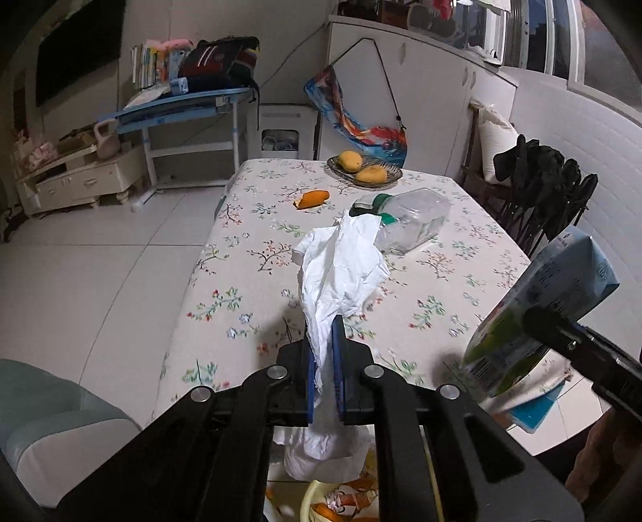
Is point [495, 385] less than 0.08 metres from the camera?
no
Is point [498, 285] less than 0.4 metres from the camera?
yes
Is point [307, 385] less than 0.1 metres from the camera?
yes
Is point [409, 211] less than 0.1 metres from the camera?
no
Is point [236, 296] less than 0.5 metres from the camera?
yes
